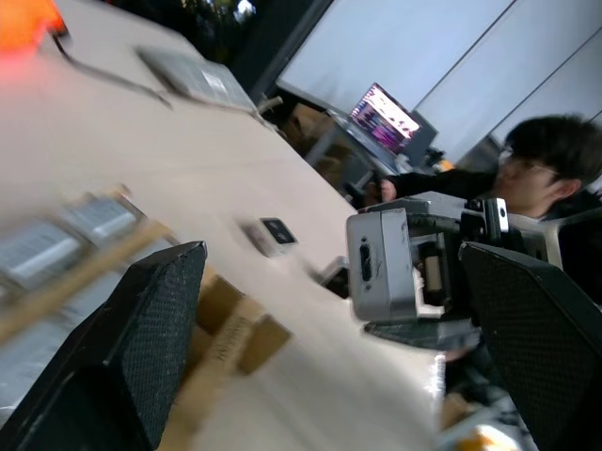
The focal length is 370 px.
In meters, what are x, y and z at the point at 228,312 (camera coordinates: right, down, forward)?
(-0.050, 0.059, 0.256)

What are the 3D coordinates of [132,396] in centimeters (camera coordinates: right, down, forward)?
(-2.8, 2.8, 6.2)

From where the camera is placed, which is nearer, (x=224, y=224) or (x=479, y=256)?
(x=479, y=256)

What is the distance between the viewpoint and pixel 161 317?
7.3 centimetres

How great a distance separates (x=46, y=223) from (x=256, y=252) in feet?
0.708

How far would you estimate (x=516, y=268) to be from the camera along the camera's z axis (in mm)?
78

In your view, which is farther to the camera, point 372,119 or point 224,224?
point 372,119

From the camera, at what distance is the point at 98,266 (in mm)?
206

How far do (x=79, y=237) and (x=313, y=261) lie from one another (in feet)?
0.948

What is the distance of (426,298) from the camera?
0.185 meters

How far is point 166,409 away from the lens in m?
0.073

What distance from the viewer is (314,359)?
0.329 metres

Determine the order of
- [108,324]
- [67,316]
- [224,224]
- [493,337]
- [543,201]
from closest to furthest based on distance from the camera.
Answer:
[108,324], [493,337], [67,316], [224,224], [543,201]

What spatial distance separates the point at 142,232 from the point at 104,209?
29 mm

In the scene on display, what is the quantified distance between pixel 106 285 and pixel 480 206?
0.197 meters

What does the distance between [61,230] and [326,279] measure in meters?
0.279

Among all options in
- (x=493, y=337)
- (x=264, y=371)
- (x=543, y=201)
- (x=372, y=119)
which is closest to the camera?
(x=493, y=337)

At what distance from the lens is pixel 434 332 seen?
0.172 m

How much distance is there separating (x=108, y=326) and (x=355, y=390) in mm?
314

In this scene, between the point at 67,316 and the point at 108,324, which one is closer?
the point at 108,324

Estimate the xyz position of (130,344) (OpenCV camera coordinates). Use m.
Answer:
(-0.028, 0.019, 0.061)

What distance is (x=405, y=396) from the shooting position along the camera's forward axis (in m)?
0.380

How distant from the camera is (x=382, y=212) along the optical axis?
14.8cm
